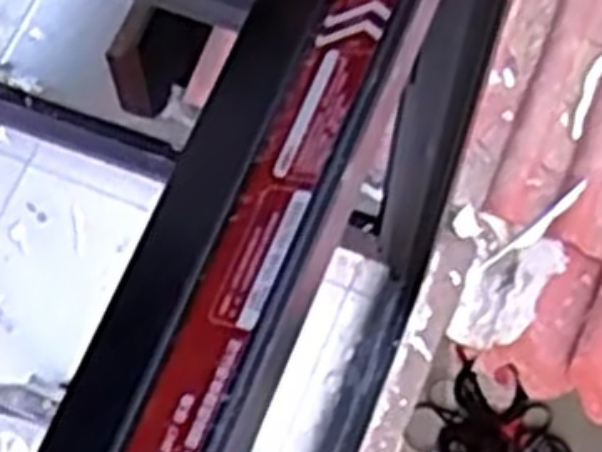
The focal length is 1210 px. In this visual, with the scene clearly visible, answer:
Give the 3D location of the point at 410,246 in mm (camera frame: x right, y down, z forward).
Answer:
(239, 45, 2673)

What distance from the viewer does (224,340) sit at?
1.698ft

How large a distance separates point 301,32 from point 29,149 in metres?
2.40

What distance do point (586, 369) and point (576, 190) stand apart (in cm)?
41.6

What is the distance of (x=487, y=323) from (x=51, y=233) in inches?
40.91

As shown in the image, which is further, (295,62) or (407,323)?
(407,323)

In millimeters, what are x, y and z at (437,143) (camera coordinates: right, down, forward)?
(242, -148, 2177)

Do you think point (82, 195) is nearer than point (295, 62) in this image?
No

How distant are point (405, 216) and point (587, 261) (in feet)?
1.86

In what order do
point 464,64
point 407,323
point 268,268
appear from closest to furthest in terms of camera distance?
point 268,268 < point 464,64 < point 407,323

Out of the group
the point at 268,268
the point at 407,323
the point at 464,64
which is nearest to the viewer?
the point at 268,268

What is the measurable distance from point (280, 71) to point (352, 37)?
39 millimetres

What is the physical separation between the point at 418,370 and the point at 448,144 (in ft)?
2.49

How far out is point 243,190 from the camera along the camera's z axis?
1.827ft

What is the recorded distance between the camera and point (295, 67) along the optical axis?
1.889ft

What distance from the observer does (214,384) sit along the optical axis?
508mm

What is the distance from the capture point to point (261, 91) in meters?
0.57

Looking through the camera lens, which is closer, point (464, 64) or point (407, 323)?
point (464, 64)

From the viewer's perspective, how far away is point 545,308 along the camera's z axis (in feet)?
9.36

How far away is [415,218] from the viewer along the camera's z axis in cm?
258.4

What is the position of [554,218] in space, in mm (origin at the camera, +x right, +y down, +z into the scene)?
(593, -18, 2887)

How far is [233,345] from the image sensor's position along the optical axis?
514mm

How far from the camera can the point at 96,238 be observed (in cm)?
281.2
